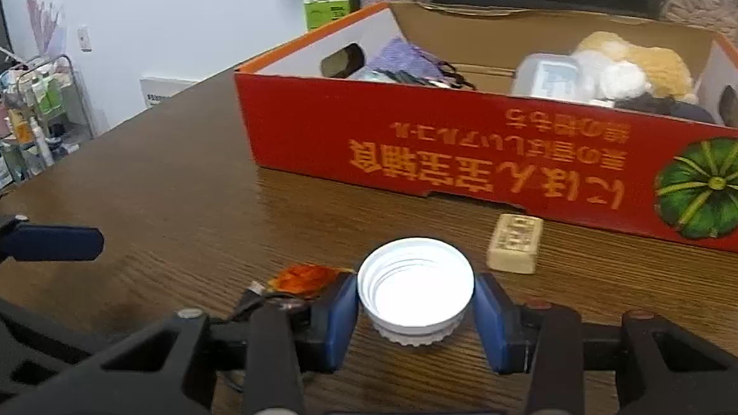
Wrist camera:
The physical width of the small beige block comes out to 24 mm.
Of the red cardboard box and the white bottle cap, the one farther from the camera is the red cardboard box.
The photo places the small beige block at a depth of 214 mm.
